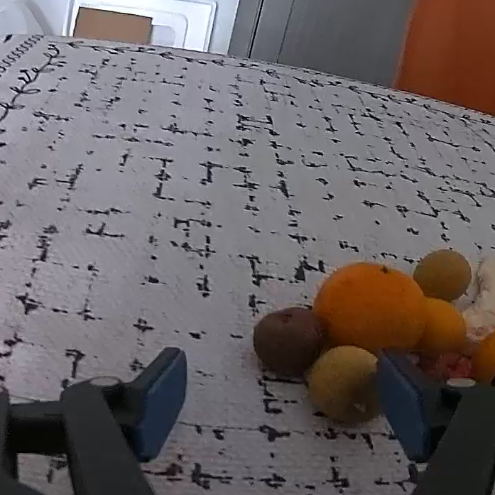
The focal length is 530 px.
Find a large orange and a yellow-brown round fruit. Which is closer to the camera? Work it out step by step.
Large orange: pixel (370, 305), depth ≈ 18.7 cm
Yellow-brown round fruit: pixel (343, 379), depth ≈ 16.5 cm
Comparison: 16.5 < 18.7
Closer: yellow-brown round fruit
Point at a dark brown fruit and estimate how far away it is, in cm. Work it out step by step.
Location: (287, 337)
Opposite edges: (266, 367), (310, 310)
Size in the image = √((310 - 266)² + (367 - 310)²) = 72 px
True size ≈ 2.6 cm
Distance from the camera = focal length · true size / size in the image = 530 · 2.6 / 72 = 19.1 cm
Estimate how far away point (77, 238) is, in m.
0.210
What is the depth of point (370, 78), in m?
1.721
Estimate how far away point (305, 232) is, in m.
0.252
